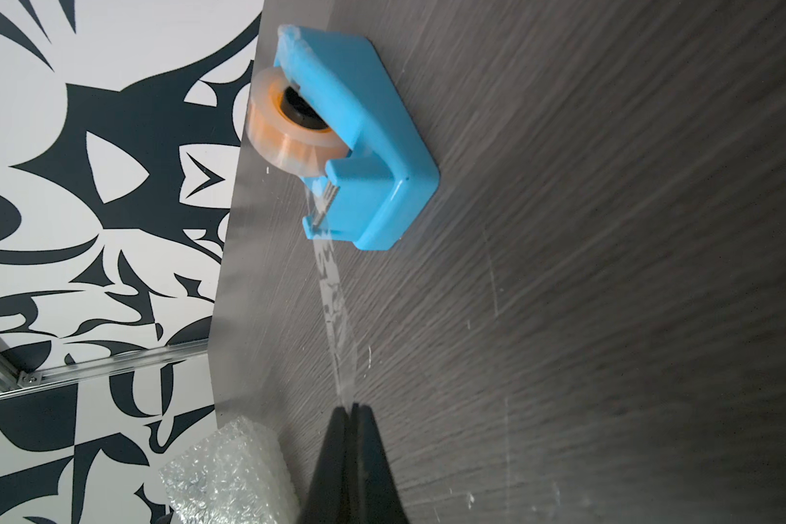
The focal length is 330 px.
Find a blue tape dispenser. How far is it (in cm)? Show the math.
Location: (331, 127)
Endpoints: (278, 30), (392, 245)
Apparent size = √((392 − 278)² + (245 − 30)²) = 243 px
Real size ≈ 10.8 cm
Distance = focal length × real size ÷ apparent size = 330 × 10.8 ÷ 243 = 14.7 cm
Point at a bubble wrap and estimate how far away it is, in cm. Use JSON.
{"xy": [227, 482], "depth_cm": 26.5}
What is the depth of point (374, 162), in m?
0.124
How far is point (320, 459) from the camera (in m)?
0.074
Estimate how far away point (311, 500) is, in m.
0.065
